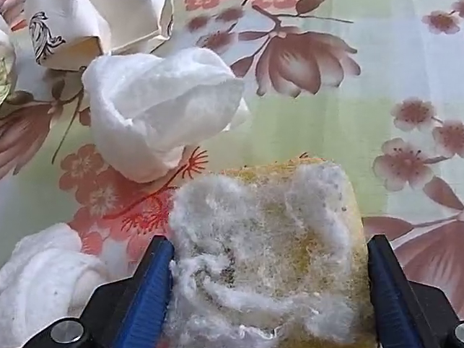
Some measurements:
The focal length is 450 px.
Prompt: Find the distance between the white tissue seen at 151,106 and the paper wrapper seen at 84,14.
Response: 87 mm

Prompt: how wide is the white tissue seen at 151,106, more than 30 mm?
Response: yes

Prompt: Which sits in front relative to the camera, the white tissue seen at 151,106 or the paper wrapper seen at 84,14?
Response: the white tissue

